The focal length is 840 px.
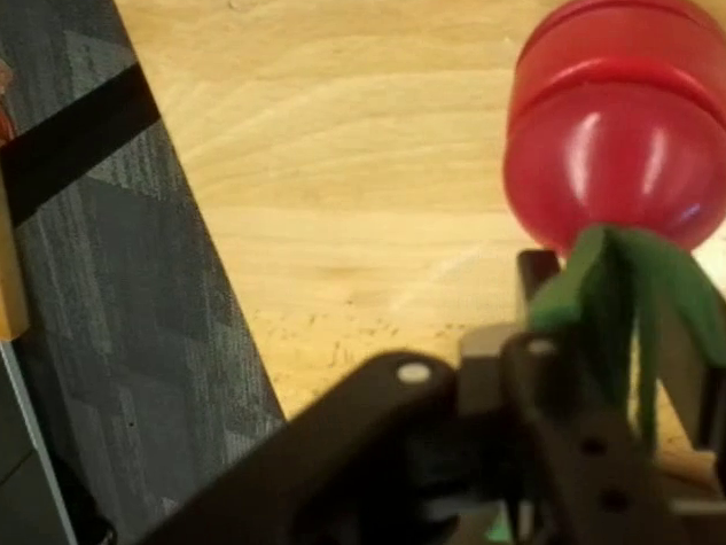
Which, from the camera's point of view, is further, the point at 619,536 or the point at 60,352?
the point at 60,352

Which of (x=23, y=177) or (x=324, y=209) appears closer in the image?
(x=324, y=209)

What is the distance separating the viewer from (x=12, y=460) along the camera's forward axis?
195.1 cm

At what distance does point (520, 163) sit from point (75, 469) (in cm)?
232.9

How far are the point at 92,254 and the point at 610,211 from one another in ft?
5.619

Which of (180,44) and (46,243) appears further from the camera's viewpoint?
(46,243)

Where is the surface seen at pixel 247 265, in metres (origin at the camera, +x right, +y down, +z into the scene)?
(-0.038, -0.002, 0.293)

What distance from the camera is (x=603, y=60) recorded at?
15.6 cm

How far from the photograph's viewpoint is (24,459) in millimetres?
1989

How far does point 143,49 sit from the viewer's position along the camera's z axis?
0.258 metres

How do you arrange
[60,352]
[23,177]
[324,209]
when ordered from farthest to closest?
[60,352]
[23,177]
[324,209]

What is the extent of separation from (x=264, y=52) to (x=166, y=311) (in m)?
1.575

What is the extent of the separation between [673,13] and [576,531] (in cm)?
12.6

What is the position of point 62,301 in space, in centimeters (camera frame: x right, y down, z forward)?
(-63.0, 6.3, 190.7)

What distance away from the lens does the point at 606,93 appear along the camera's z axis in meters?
0.153

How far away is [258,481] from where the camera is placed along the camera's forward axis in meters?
0.099

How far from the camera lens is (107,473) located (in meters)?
2.257

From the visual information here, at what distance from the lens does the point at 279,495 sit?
0.316 ft

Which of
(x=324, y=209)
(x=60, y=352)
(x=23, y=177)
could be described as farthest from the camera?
(x=60, y=352)

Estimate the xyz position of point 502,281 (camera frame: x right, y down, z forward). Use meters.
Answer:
(0.042, 0.003, 0.248)

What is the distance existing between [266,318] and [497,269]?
0.094 meters

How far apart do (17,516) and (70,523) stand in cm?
20.4

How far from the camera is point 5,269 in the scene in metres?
0.660
